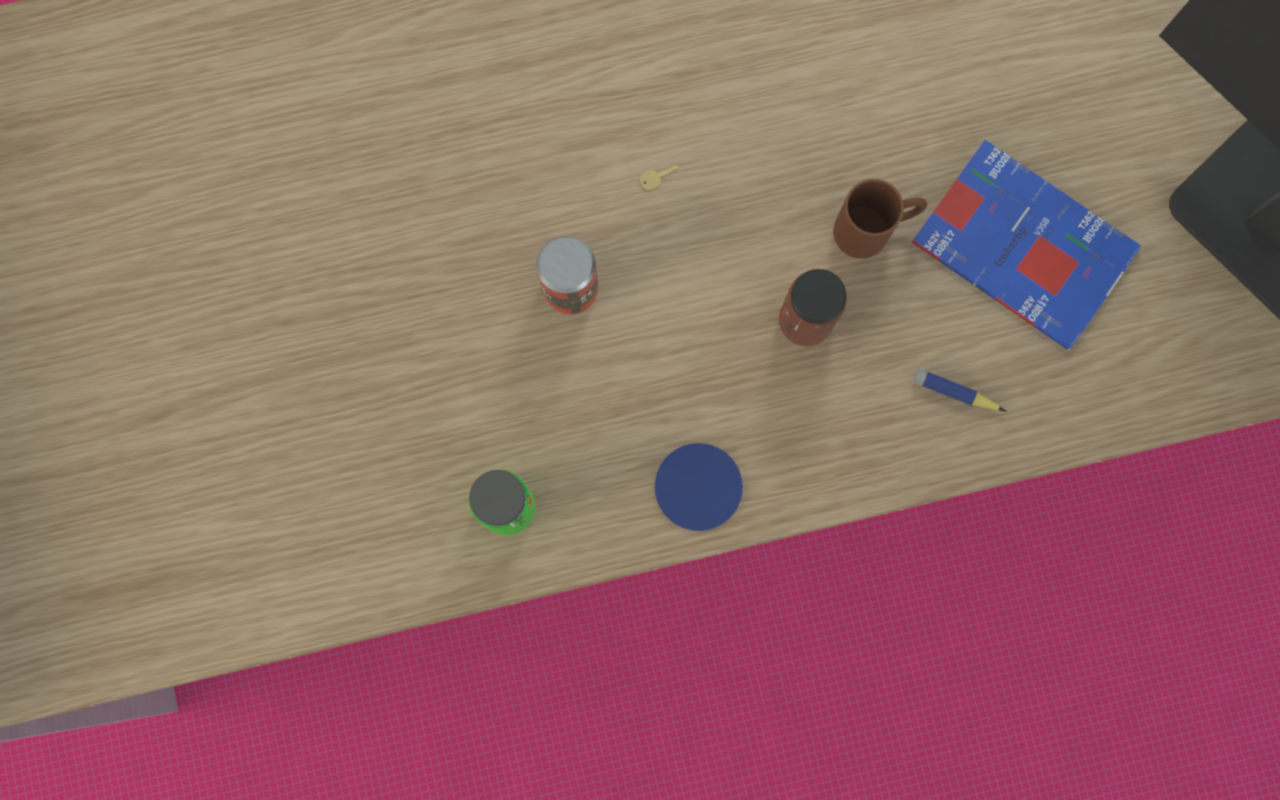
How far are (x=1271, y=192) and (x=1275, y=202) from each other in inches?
3.85

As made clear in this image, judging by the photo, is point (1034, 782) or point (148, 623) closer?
point (148, 623)

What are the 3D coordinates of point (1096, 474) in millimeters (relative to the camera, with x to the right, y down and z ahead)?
(797, 130, 2678)

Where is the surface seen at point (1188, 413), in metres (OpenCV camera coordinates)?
(0.641, 0.016, 1.793)

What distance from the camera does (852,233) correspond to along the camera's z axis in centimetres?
173.9

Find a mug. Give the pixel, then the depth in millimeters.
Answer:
(872, 216), 1825 millimeters

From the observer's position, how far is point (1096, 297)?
1804mm

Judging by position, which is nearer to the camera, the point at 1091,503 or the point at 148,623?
the point at 148,623

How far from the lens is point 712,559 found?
2657mm

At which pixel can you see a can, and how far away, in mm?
[568, 274], 1694 mm

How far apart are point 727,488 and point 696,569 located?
89.8cm

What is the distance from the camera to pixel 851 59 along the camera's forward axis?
1859mm

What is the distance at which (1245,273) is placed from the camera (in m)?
1.81

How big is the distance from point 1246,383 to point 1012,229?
0.33 meters

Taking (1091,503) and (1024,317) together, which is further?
(1091,503)

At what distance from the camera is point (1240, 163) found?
1828mm

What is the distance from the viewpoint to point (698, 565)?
2655 millimetres

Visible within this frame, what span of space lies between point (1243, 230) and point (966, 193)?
1.081ft

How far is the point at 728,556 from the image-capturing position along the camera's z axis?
8.719ft
